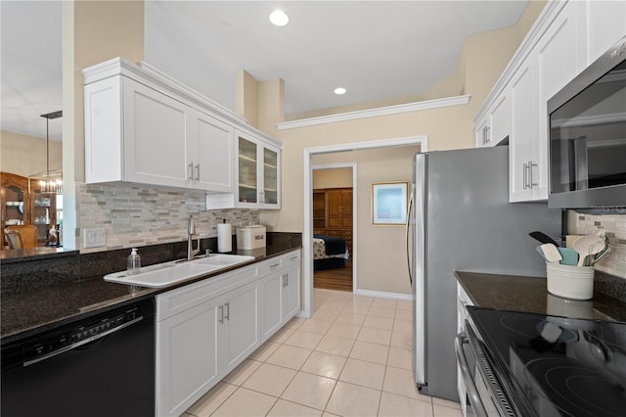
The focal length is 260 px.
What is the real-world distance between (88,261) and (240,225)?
1619 millimetres

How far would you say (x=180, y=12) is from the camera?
7.18 feet

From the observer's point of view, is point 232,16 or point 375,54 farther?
point 375,54

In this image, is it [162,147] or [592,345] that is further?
[162,147]

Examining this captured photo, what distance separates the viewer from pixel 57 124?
13.9 ft

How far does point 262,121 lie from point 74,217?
7.75ft

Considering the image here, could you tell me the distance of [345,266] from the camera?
6.19 m

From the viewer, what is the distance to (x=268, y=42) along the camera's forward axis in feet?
8.61

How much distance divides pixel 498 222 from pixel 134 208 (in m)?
2.57

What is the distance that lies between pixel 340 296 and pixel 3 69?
16.1 feet

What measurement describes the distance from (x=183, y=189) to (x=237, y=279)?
2.80ft

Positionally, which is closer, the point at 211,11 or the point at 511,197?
the point at 511,197

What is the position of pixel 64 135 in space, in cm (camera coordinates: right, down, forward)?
(-154, -45, 160)

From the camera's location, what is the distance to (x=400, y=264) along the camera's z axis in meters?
3.94

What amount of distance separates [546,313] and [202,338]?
1.88 m

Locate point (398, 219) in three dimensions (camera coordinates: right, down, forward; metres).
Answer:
(1.31, 0.17, 3.98)

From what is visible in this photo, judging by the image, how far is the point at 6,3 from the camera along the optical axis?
189 centimetres

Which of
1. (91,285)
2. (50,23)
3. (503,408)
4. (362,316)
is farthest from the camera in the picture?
(362,316)

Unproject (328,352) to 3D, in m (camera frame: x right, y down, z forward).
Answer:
(0.14, 1.35, 2.43)

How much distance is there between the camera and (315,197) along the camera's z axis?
7973 millimetres

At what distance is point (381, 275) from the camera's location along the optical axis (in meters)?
4.05

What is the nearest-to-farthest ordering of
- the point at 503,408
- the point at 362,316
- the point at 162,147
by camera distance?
the point at 503,408
the point at 162,147
the point at 362,316

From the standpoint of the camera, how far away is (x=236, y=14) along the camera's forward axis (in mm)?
2234
